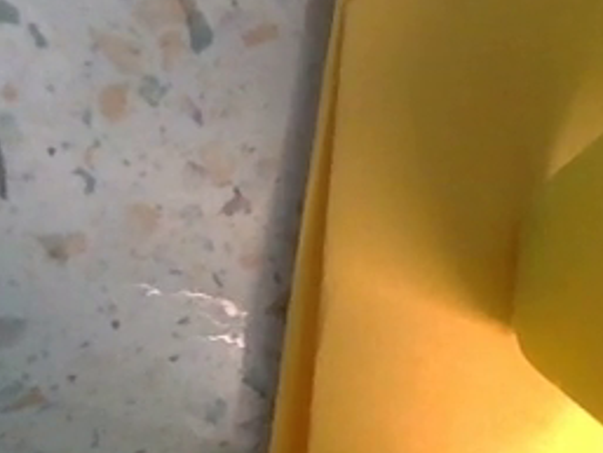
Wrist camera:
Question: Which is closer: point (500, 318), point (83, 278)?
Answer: point (83, 278)

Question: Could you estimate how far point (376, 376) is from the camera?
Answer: 0.086 m

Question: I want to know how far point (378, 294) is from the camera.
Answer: 0.085 m

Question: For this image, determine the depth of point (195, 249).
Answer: 0.078 m

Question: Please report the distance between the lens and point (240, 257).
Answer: 0.080 m

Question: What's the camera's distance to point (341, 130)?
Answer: 0.082 m

